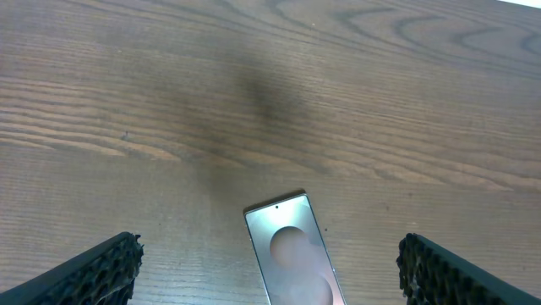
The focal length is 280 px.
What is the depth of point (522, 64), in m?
0.456
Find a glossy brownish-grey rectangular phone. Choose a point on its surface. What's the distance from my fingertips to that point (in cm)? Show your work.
Where the fingertips would meet: at (270, 250), depth ≈ 9.5 cm
Glossy brownish-grey rectangular phone: at (297, 270), depth ≈ 29.1 cm
Ahead = object depth - fingertip depth = 29.1 - 9.5 = 19.6 cm
Right of the fingertips ≈ 2.8 cm
Down from the fingertips ≈ 9.1 cm
Distance = √(ahead² + right² + down²) = √(19.6² + 2.8² + 9.1²) = 21.8 cm
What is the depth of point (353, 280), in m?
0.306
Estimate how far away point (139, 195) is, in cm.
29.6
